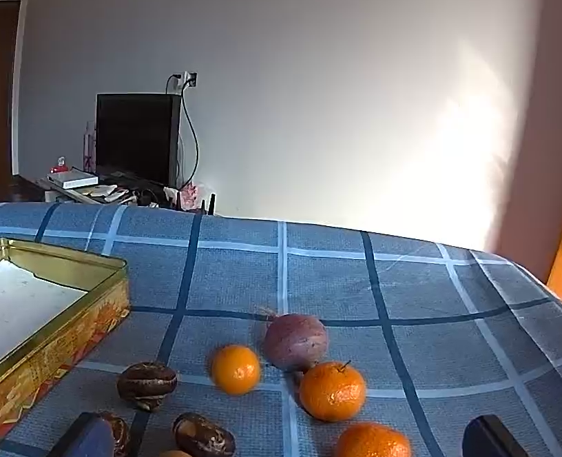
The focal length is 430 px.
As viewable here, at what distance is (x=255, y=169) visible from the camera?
175.5 centimetres

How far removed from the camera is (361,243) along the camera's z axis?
511mm

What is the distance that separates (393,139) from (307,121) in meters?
0.358

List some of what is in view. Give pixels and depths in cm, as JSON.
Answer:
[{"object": "gold-rimmed rectangular tin", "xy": [54, 351], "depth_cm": 27.8}]

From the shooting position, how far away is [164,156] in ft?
6.240

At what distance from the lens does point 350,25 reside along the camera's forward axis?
1373 millimetres

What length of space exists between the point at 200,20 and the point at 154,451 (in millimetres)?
2013

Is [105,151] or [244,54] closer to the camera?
[244,54]

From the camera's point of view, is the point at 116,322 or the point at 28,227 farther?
the point at 28,227

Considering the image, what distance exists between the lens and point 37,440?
221 mm

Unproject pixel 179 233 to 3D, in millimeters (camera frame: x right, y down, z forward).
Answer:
(-122, 4, 501)

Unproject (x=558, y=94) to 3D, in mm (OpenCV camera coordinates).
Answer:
(776, -413, 974)

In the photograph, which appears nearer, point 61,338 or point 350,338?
point 61,338

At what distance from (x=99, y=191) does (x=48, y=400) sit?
2.052 meters

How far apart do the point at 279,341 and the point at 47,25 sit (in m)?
4.011

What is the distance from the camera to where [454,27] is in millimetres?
1141

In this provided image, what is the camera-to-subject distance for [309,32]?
58.47 inches

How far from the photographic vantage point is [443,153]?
49.00 inches
